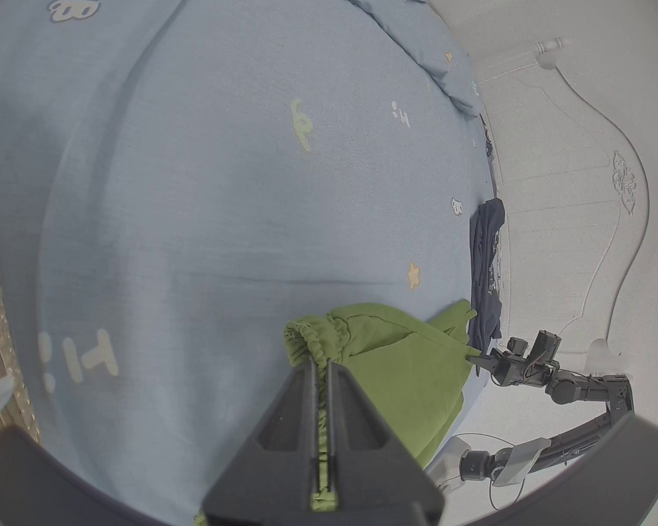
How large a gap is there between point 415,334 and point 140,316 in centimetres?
24.8

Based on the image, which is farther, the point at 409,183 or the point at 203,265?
the point at 409,183

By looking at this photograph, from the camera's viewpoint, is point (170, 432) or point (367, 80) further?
point (367, 80)

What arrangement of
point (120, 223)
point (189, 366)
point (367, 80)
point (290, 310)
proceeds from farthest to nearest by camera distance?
1. point (367, 80)
2. point (290, 310)
3. point (189, 366)
4. point (120, 223)

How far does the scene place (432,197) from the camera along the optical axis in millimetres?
341

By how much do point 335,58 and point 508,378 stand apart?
0.606 m

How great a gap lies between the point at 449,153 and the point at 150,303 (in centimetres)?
54.8

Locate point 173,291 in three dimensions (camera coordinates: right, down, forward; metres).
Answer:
(-0.091, 0.018, 0.114)

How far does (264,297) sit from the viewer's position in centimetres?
15.3

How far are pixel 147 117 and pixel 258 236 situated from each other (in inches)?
4.30

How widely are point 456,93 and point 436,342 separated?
647 mm

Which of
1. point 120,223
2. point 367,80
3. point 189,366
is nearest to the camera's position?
point 120,223

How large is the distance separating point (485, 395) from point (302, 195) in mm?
1012

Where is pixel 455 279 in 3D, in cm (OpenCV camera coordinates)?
(24.2, 3.3, 39.9)

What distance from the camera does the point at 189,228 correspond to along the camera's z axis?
12.0 centimetres

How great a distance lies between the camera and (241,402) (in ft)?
0.456

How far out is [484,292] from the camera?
504 millimetres

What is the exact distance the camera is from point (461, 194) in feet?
1.480

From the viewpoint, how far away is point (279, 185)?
0.161 meters

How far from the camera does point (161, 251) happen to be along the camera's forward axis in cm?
10.9

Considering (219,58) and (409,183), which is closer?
(219,58)

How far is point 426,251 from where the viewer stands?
0.318 m

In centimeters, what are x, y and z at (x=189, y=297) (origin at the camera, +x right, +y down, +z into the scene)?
(-8.3, 2.2, 12.0)
